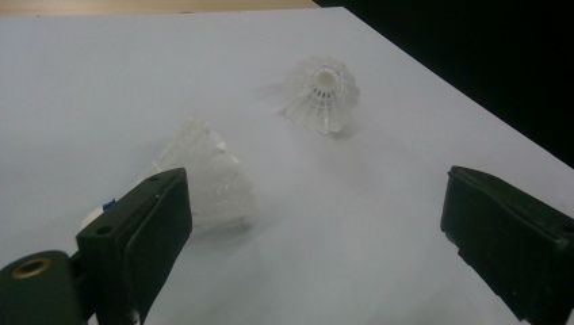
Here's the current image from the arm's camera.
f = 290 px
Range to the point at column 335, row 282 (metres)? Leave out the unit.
0.169

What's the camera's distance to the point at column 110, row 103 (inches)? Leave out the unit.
8.3

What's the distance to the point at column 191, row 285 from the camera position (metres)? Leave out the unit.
0.147

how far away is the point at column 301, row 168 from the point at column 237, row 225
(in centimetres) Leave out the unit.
6.8

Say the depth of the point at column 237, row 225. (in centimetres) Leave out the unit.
17.5

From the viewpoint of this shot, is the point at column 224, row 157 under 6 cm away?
Nope

